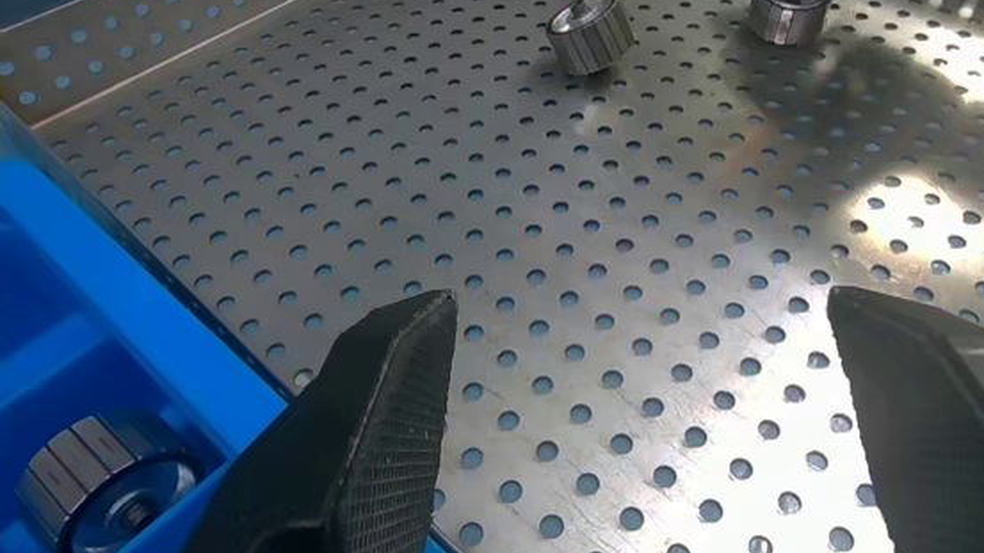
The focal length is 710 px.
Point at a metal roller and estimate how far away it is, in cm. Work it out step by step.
Position in the image: (591, 34)
Edges: (555, 51), (625, 16)
Apparent span = √((625 - 555)² + (51 - 16)²) = 78 px
True span ≈ 3.3 cm
Depth = focal length · true span / apparent span = 710 · 3.3 / 78 = 30.0 cm
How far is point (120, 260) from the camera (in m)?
0.178
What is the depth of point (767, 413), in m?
0.203
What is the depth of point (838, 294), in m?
0.102
